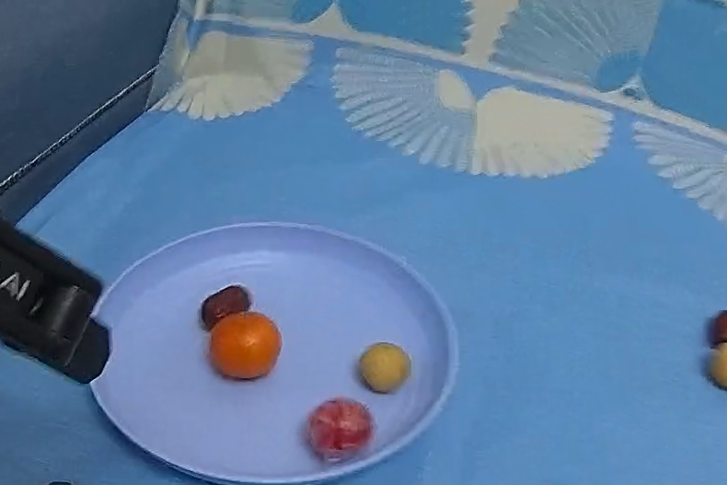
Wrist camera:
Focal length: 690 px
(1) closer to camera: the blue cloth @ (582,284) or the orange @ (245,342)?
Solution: The orange
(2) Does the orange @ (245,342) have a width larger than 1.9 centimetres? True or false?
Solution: True
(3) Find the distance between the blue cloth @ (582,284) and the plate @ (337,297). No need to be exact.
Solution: ~17 centimetres
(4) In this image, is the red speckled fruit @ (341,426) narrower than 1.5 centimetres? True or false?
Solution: False
